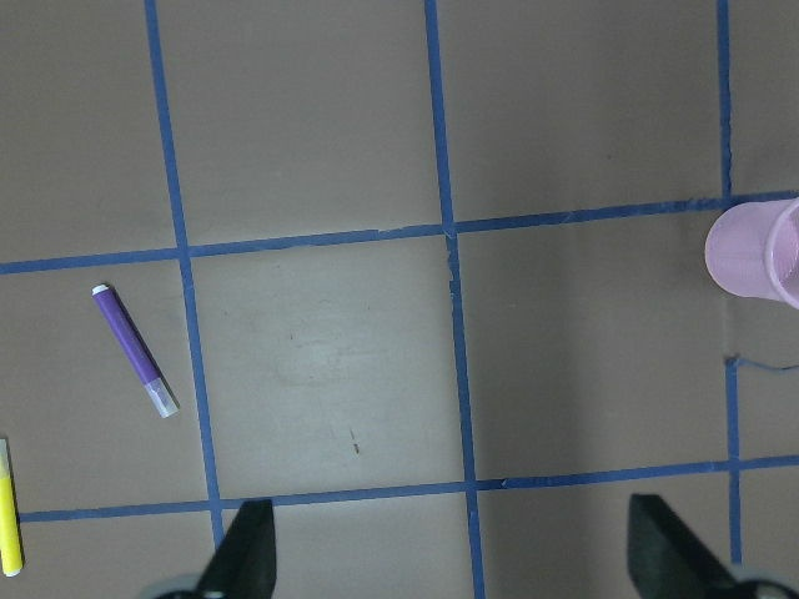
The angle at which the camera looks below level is 83°.
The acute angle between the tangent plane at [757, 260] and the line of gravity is 3°.
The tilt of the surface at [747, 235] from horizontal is 89°.
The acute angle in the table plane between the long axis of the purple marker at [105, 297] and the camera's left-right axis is 64°.
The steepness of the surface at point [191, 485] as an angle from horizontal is 0°.
